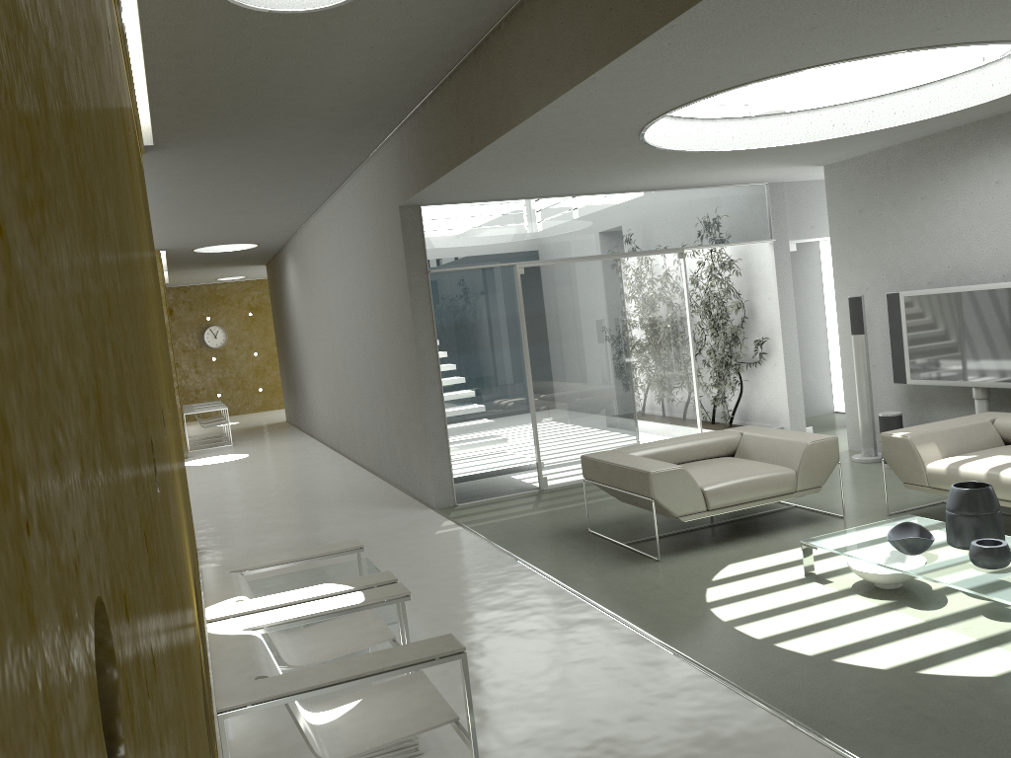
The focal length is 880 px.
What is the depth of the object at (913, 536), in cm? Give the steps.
Edge pixels: (897, 524), (924, 551)
Real size ≈ 19.7 cm
Apparent size = √((924 − 897)² + (551 − 524)²) = 38 px
Distance = focal length × real size ÷ apparent size = 880 × 19.7 ÷ 38 = 456.2 cm
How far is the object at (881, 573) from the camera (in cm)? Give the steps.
Edge pixels: (847, 560), (909, 578)
Real size ≈ 34.3 cm
Apparent size = √((909 − 847)² + (578 − 560)²) = 65 px
Distance = focal length × real size ÷ apparent size = 880 × 34.3 ÷ 65 = 464.4 cm
